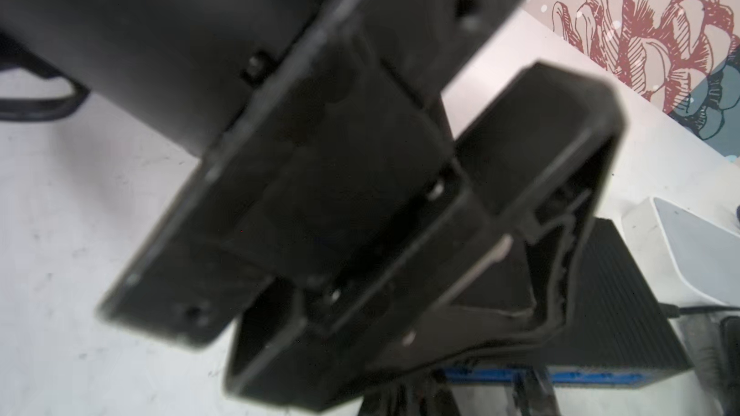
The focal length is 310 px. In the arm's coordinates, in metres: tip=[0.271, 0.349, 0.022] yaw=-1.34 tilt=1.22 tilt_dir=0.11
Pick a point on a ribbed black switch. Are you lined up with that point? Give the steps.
Ribbed black switch: at (620, 298)
Going straight down, the gripper lands at: (392, 392)
Gap right in the image ≈ 0.085 m
Gap up in the image ≈ 0.030 m
Image right, in the arm's axes = (cos(yaw), sin(yaw)) = (cos(-1.34), sin(-1.34)) = (0.229, -0.973)
Image up, in the arm's axes = (-sin(yaw), cos(yaw)) = (0.973, 0.229)
Move = gap right · image right + gap up · image up = 0.085 · (0.229, -0.973) + 0.030 · (0.973, 0.229) = (0.049, -0.076) m
New position = tip + move = (0.271, 0.349) + (0.049, -0.076) = (0.320, 0.273) m
Length of the move = √(0.049² + (-0.076)²) = 0.090 m
Lined up (within 0.02 m)? 0.090 ≥ 0.02, so no
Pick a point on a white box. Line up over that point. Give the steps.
White box: at (729, 269)
Going straight down, the gripper lands at: (392, 392)
Gap right in the image ≈ 0.189 m
Gap up in the image ≈ 0.065 m
Image right, in the arm's axes = (cos(yaw), sin(yaw)) = (cos(-1.34), sin(-1.34)) = (0.229, -0.973)
Image up, in the arm's axes = (-sin(yaw), cos(yaw)) = (0.973, 0.229)
Move = gap right · image right + gap up · image up = 0.189 · (0.229, -0.973) + 0.065 · (0.973, 0.229) = (0.107, -0.169) m
New position = tip + move = (0.271, 0.349) + (0.107, -0.169) = (0.378, 0.180) m
Length of the move = √(0.107² + (-0.169)²) = 0.200 m
Lined up to begin with (within 0.02 m)? 0.200 ≥ 0.02, so no
